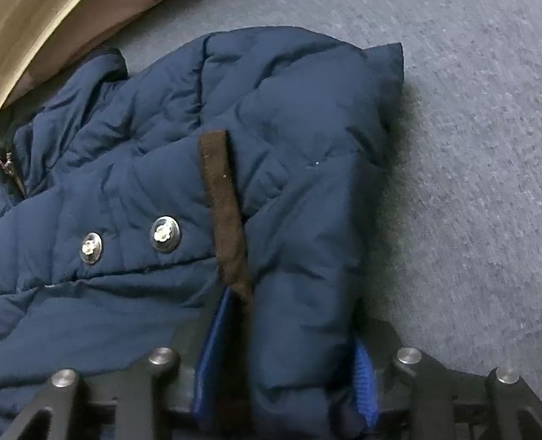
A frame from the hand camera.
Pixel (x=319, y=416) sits eight centimetres from the camera.
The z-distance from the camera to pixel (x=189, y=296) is thirteen centimetres.
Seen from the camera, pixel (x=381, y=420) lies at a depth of six centimetres.
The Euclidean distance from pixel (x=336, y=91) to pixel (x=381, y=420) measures eleven centimetres.
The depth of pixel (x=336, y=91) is twelve centimetres.
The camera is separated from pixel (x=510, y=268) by ten centimetres.
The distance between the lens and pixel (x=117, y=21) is thirty-five centimetres.
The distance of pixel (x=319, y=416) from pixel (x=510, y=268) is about eight centimetres.
